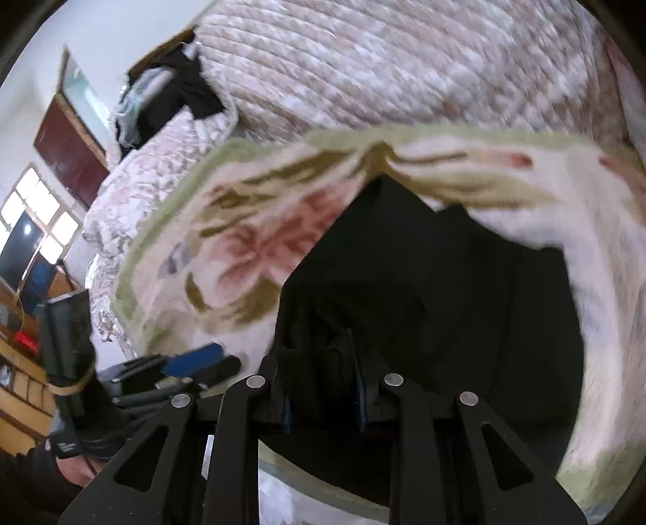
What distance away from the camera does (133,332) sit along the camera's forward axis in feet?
0.967

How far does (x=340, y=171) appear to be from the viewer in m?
0.332

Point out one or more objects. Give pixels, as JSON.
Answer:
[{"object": "pants", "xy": [424, 275]}]

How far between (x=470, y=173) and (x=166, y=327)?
16.21 inches

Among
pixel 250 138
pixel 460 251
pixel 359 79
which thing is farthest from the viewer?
pixel 250 138

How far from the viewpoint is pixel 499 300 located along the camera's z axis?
5.21 inches

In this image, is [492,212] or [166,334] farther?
[166,334]

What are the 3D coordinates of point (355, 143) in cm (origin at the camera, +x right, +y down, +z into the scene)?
(5.6, -20.6, 36.5)

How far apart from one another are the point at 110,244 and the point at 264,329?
1.343 feet

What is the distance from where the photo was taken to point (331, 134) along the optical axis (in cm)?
40.1

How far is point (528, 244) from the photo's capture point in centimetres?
15.9

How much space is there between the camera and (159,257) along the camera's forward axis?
1.204 feet

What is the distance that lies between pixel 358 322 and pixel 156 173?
0.507 meters

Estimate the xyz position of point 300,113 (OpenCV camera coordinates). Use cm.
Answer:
(-4.2, -31.9, 43.1)

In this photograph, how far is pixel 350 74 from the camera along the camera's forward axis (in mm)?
341

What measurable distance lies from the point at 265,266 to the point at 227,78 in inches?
19.09

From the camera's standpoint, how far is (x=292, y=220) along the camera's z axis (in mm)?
296

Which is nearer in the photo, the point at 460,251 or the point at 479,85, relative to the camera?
the point at 460,251
